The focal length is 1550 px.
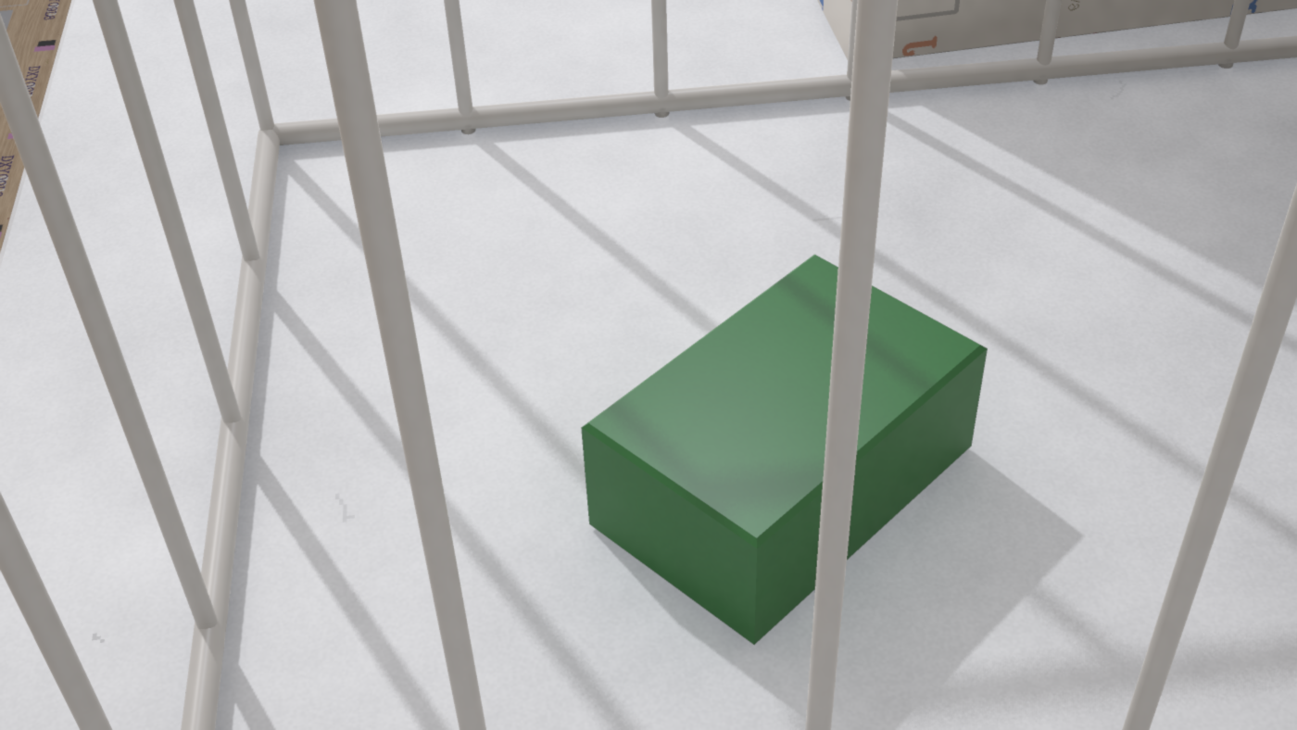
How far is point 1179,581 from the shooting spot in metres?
0.193

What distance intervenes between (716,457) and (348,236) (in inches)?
4.81

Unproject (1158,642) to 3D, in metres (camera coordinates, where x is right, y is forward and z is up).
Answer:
(0.066, 0.202, -0.036)

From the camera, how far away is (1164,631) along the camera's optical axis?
0.655 feet

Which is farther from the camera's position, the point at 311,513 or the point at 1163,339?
the point at 1163,339

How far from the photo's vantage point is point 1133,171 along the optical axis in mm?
343

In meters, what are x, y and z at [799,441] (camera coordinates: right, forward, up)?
(0.024, 0.250, -0.012)

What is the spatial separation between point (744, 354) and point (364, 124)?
139 millimetres

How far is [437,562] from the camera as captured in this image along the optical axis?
17.4 cm

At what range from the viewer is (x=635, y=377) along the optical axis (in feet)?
0.983

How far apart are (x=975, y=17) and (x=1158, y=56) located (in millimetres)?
44

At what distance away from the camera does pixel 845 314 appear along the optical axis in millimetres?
155

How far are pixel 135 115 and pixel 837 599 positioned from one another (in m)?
0.132

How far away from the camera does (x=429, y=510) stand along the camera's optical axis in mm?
168

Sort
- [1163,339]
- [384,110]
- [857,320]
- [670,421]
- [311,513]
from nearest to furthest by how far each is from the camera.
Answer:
1. [857,320]
2. [670,421]
3. [311,513]
4. [1163,339]
5. [384,110]

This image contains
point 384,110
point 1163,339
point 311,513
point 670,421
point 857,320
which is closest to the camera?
point 857,320

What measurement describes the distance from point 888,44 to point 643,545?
14.1 centimetres

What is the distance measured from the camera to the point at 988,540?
268 mm

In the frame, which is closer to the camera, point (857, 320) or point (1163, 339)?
point (857, 320)

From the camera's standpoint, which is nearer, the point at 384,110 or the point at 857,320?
the point at 857,320

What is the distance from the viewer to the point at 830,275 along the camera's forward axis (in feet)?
0.918

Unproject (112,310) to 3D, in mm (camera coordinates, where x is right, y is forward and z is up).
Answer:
(-110, 319, 11)

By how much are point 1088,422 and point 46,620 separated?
18.8 centimetres
